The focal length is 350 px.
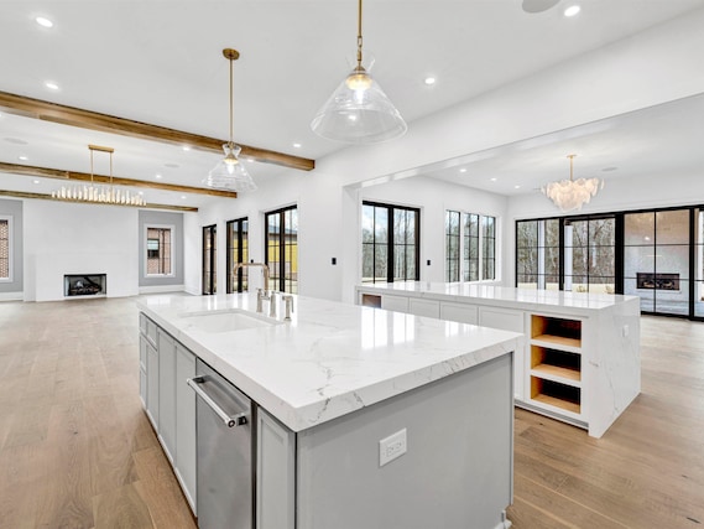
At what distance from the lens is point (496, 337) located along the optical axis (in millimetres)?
1568

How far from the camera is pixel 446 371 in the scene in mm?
1224

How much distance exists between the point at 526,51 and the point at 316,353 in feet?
9.43

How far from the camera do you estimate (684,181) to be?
6402 millimetres

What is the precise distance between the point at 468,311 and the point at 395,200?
3.46m

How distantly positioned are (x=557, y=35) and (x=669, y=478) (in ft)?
9.72

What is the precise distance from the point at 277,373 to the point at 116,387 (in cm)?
317

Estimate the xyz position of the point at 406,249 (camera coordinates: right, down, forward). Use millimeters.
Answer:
(1031, -280, 6584)

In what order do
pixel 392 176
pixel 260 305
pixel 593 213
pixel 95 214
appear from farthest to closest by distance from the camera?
pixel 95 214
pixel 593 213
pixel 392 176
pixel 260 305

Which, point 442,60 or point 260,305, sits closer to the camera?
point 260,305

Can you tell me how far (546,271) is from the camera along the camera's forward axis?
8602 mm

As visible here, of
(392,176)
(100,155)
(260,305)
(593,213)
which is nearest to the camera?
(260,305)

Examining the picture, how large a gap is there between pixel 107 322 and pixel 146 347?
5.12m

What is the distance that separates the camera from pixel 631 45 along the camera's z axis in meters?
2.49

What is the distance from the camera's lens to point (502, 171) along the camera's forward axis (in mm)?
6438

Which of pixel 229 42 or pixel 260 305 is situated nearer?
pixel 260 305

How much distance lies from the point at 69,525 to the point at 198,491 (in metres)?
0.70

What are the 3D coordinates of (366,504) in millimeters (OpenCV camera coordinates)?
(45, 714, 1041)

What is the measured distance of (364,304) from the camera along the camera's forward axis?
4760 millimetres

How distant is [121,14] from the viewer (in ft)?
7.78

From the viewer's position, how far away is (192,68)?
3.04 metres

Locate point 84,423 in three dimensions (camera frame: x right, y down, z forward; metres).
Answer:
(-2.02, 1.20, 2.67)

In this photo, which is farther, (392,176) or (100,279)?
(100,279)
